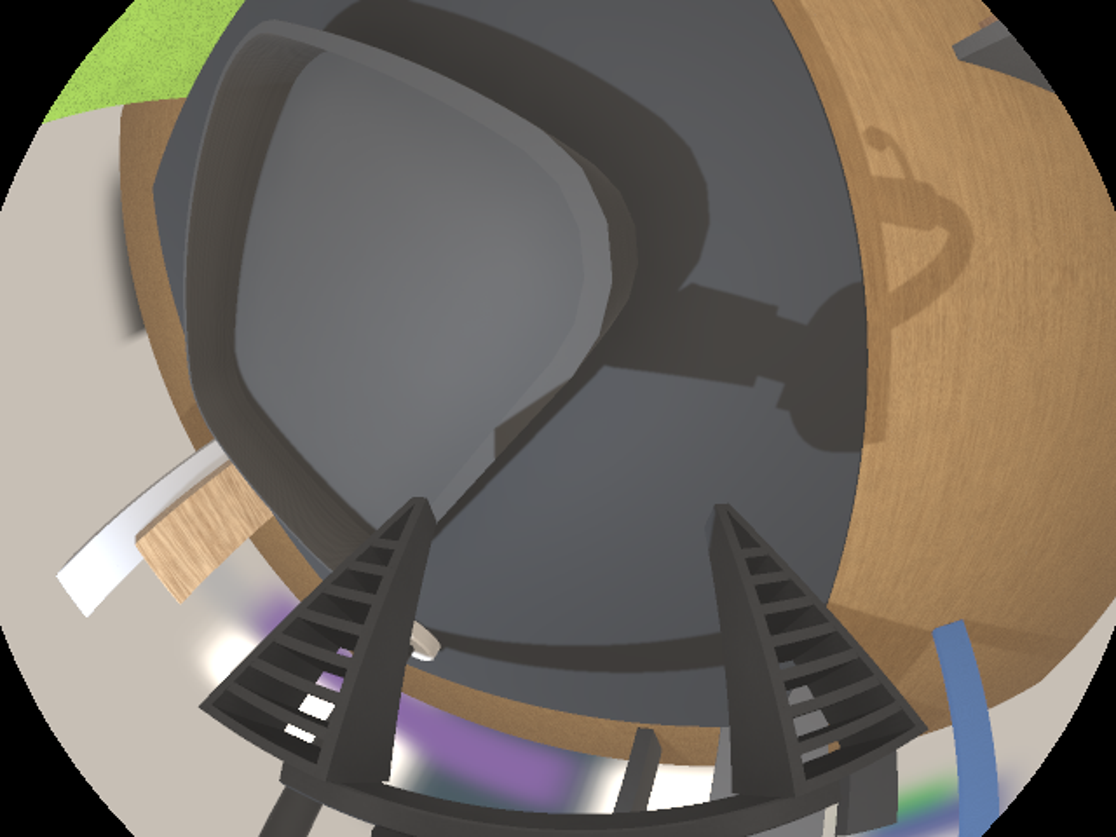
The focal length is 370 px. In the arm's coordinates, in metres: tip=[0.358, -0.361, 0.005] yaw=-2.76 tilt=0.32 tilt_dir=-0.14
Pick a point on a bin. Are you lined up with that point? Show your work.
Bin: at (382, 279)
Going straight down, the gripper lands at: (616, 407)
Gap right in the picture ≈ -0.111 m
Gap up in the picture ≈ 0.052 m
Picture right, in the arm's axes = (cos(yaw), sin(yaw)) = (cos(-2.76), sin(-2.76)) = (-0.928, -0.372)
Picture up, in the arm's axes = (-sin(yaw), cos(yaw)) = (0.372, -0.928)
Move = gap right × picture right + gap up × picture up = -0.111 × (-0.928, -0.372) + 0.052 × (0.372, -0.928) = (0.122, -0.007) m
Goal = tip + move = (0.358, -0.361) + (0.122, -0.007) = (0.480, -0.368) m
Distance to move = √(0.122² + (-0.007)²) = 0.122 m
Lined up (within 0.02 m)? 0.122 ≥ 0.02, so no
